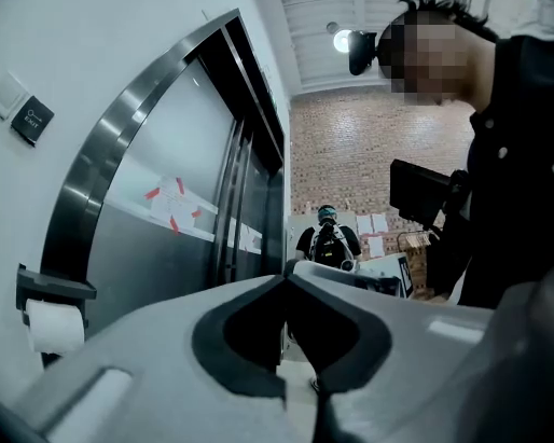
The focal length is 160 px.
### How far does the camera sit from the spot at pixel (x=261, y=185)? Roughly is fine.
about 211 cm

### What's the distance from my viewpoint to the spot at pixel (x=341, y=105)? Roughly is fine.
about 318 cm

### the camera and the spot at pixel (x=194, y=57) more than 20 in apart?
yes

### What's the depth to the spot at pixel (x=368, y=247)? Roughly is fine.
about 222 cm

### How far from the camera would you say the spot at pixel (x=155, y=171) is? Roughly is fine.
about 68 cm

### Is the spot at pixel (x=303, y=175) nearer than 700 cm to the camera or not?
yes

